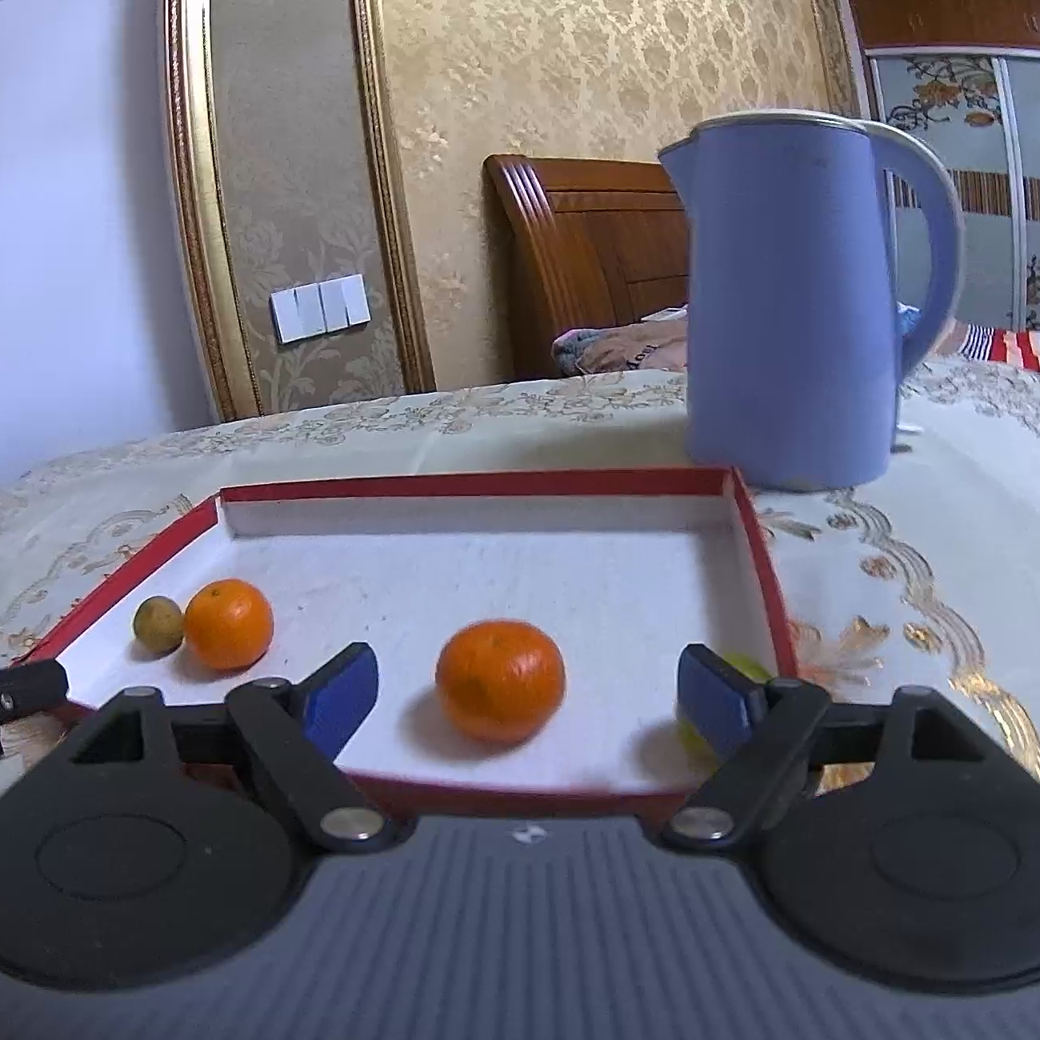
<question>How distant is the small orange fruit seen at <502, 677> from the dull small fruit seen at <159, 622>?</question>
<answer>approx. 181 mm</answer>
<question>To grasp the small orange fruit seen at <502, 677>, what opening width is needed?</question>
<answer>approx. 42 mm</answer>
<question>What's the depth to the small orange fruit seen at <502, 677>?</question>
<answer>approx. 183 mm</answer>
